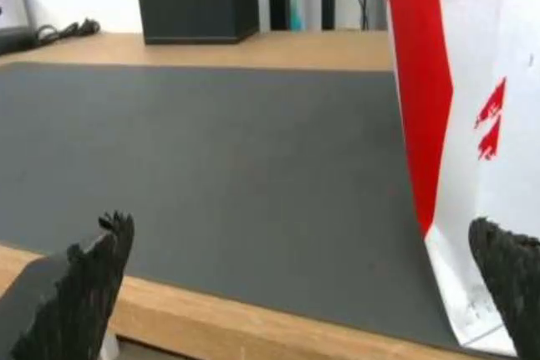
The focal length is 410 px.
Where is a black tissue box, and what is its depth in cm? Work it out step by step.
Location: (188, 6)
Opposite edges: (141, 12), (257, 2)
Span in pixels = √((257 − 141)² + (12 − 2)²) = 116 px
Real span ≈ 22.1 cm
Distance from the camera = focal length × real span / span in pixels = 410 × 22.1 / 116 = 78.1 cm
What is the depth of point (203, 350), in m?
0.24
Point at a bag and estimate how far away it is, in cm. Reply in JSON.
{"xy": [531, 31], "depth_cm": 15.7}
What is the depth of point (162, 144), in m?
0.40
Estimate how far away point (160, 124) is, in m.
0.44
